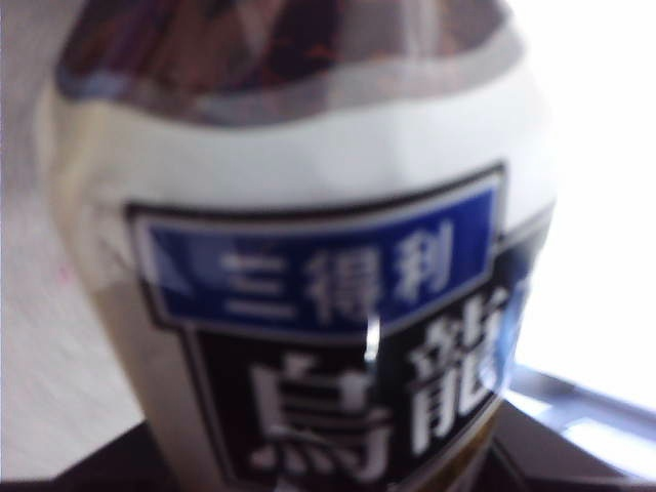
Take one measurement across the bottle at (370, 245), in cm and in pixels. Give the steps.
Real size ≈ 23.8 cm
Edges: (67, 245), (540, 245)
Size in the image = 540 − 67 = 473 px
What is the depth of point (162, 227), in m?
0.066
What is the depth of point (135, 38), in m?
0.111
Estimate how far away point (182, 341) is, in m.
0.060
